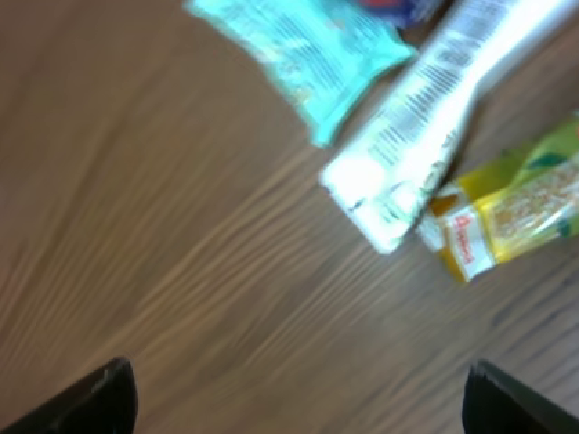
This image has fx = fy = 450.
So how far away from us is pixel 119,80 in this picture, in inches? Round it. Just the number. 14
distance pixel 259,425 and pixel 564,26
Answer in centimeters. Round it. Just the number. 33
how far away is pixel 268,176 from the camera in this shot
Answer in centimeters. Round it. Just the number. 31
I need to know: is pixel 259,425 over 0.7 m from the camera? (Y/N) N
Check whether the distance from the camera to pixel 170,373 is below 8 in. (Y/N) N
